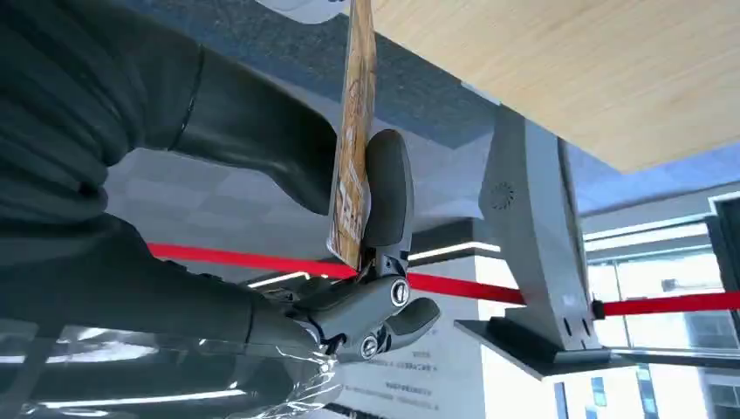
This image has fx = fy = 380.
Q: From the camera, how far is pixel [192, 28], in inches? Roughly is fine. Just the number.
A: 47
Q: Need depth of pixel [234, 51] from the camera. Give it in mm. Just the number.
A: 1295
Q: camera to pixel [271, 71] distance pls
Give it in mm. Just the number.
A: 1385
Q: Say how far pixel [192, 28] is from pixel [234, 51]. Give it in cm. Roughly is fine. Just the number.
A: 15
